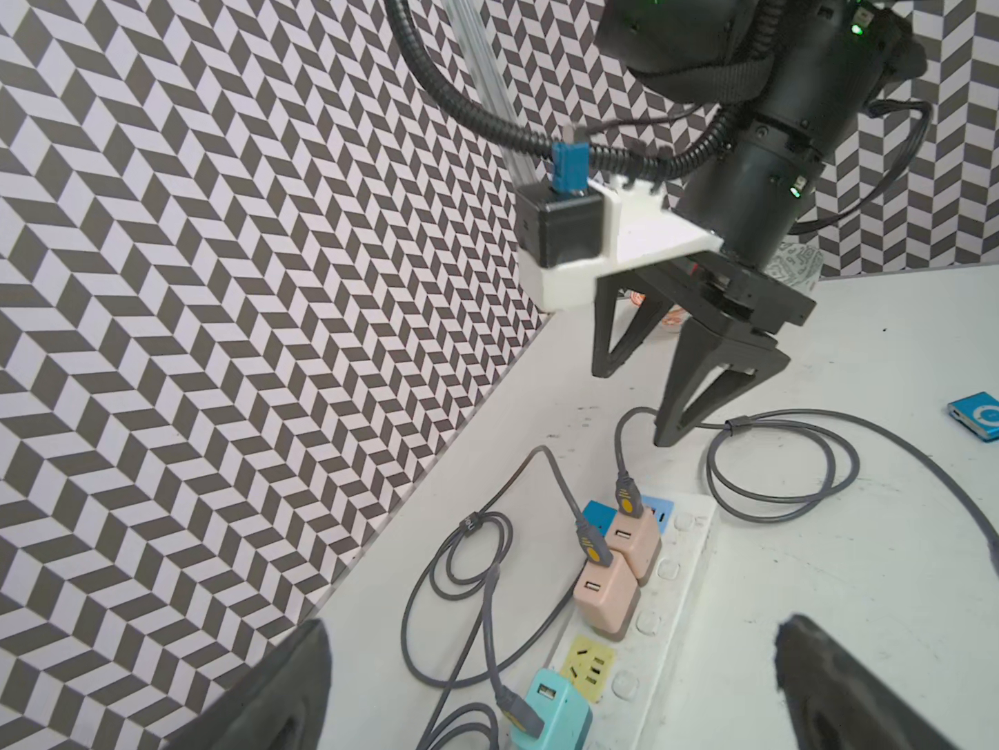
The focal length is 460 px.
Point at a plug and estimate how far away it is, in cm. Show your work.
Location: (608, 584)
Endpoints: (576, 582), (636, 605)
Size in pixels = √((636 - 576)² + (605 - 582)²) = 64 px
Physical size ≈ 4.6 cm
Depth = focal length × physical size / size in pixels = 460 × 4.6 / 64 = 33.1 cm
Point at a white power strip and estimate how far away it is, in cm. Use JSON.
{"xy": [631, 688], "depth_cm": 30.9}
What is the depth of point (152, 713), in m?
0.41
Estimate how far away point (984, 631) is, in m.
0.28
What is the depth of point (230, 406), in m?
0.46
